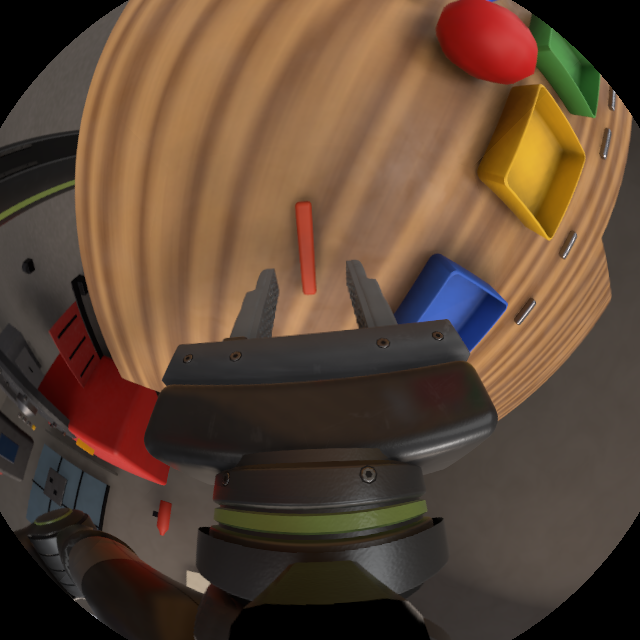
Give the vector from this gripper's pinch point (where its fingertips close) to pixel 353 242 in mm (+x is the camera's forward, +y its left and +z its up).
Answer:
(13, -33, 31)

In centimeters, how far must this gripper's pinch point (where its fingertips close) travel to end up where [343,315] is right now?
7.3

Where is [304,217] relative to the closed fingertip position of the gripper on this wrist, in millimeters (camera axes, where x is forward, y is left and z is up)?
(-11, 5, 42)

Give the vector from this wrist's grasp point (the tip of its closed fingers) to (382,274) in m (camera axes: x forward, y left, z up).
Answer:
(0.033, -0.062, 0.009)

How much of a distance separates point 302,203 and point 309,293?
7.6 cm

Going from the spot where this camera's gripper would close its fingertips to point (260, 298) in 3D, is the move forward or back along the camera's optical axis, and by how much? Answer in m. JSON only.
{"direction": "back", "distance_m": 0.036}

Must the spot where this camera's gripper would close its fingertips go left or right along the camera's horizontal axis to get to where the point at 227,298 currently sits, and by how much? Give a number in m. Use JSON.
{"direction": "left", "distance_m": 0.082}

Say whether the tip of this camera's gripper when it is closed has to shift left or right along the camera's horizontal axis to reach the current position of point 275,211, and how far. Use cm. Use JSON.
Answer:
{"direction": "left", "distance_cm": 2.7}

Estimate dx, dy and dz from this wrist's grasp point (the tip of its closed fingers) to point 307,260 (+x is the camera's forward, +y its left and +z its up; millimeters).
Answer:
(12, 4, 15)

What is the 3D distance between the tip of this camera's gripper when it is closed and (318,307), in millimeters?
57

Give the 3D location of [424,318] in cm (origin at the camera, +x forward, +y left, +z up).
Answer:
(22.4, -11.2, 0.2)

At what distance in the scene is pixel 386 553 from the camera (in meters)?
0.022

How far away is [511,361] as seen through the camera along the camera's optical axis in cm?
30.9

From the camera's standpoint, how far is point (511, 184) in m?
0.126

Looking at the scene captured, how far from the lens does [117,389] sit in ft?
3.935

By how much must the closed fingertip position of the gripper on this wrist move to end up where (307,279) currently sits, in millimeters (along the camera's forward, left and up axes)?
(22, 4, 1)

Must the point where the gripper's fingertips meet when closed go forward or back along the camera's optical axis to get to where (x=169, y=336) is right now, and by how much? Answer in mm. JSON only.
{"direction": "forward", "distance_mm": 69}

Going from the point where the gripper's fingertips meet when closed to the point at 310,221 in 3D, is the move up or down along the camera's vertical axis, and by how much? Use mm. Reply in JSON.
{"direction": "up", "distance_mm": 39}
